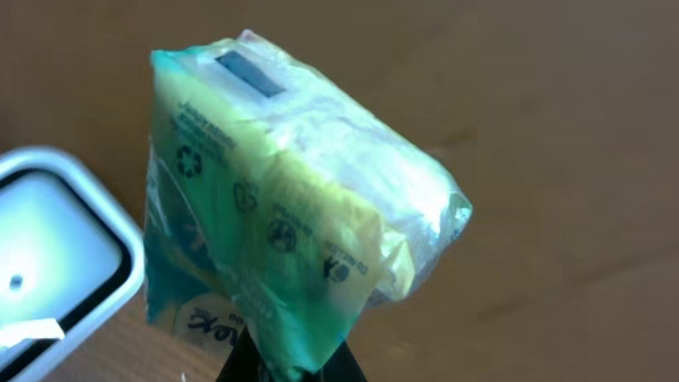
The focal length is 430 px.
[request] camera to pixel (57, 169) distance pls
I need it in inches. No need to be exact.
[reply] approx. 8 in
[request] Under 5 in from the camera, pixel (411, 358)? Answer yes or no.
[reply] no
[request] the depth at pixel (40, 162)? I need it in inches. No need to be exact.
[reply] approx. 8 in
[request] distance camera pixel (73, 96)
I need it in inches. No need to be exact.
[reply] approx. 10 in
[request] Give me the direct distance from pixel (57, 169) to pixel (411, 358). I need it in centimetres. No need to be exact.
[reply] approx. 24 cm
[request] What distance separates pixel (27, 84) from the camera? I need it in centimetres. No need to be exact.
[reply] approx. 25 cm
